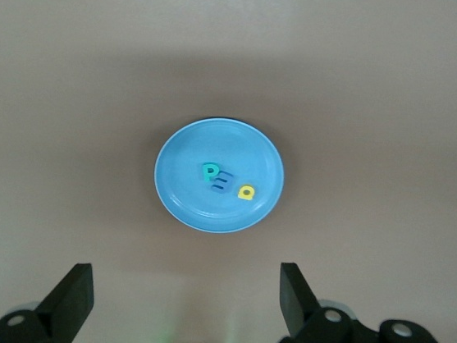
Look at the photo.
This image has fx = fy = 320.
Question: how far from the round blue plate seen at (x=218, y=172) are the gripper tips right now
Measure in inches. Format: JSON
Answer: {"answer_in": 13.4}

